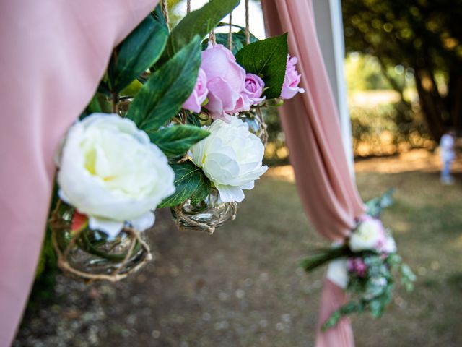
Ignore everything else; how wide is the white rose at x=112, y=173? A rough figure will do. 0.11 metres
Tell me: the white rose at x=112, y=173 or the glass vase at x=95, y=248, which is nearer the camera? The white rose
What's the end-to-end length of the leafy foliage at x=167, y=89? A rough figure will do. 0.10 metres
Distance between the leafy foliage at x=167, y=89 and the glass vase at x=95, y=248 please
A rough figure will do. 0.17 metres
